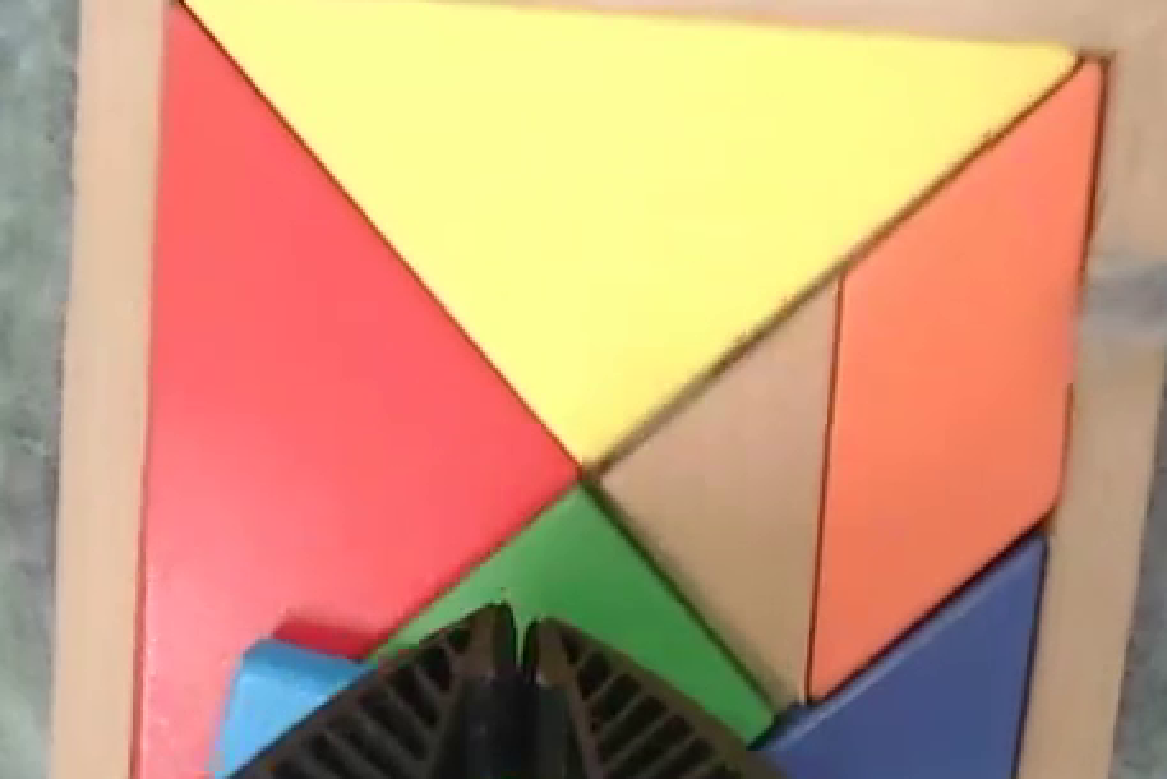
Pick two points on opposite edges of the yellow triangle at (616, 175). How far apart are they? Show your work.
Real span ≈ 5.4 cm
Edges: (594, 464), (629, 13)
Span in the image = √((629 - 594)² + (464 - 13)²) = 452 px
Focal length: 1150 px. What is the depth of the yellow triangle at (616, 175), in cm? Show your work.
Depth = focal length × real span / span in the image = 1150 × 5.4 / 452 = 13.7 cm
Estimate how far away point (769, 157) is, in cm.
13.6
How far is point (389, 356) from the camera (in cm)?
14.1
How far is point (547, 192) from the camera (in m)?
0.138
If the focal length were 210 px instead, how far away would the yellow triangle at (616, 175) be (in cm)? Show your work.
Depth = focal length × real span / span in the image = 210 × 5.4 / 452 = 2.5 cm
